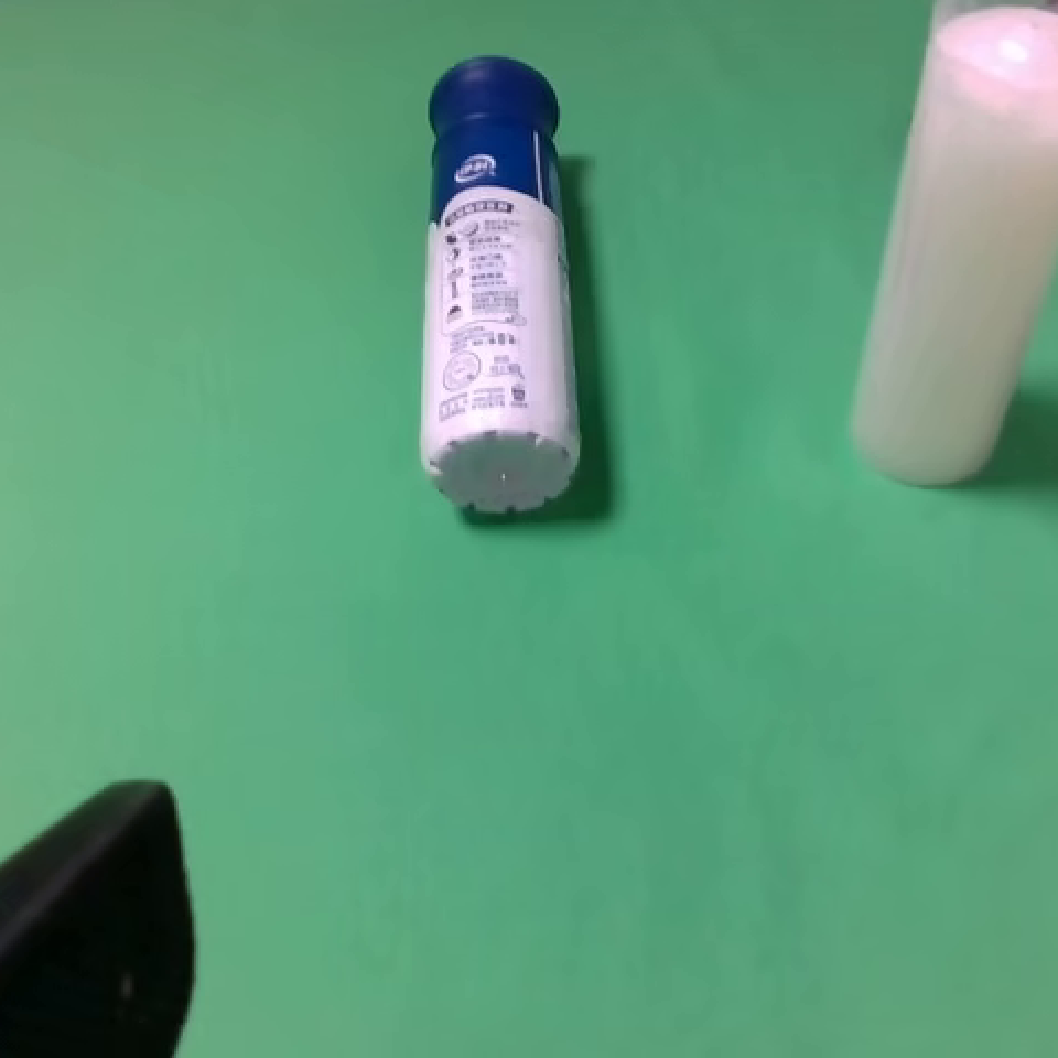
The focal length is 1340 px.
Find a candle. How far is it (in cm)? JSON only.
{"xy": [1021, 82], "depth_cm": 31.3}
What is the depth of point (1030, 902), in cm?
33.1
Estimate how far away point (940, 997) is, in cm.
31.7
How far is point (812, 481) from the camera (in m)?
0.43
